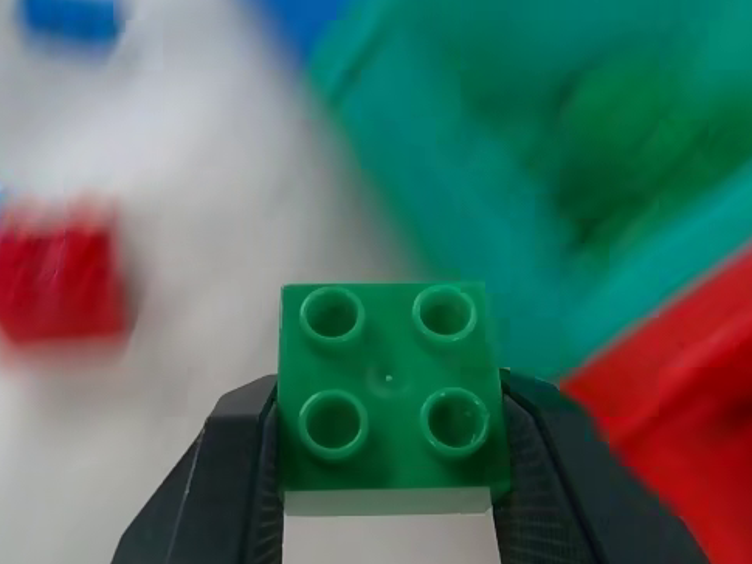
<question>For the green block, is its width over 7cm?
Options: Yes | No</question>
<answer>No</answer>
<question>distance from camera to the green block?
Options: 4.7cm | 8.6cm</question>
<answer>8.6cm</answer>
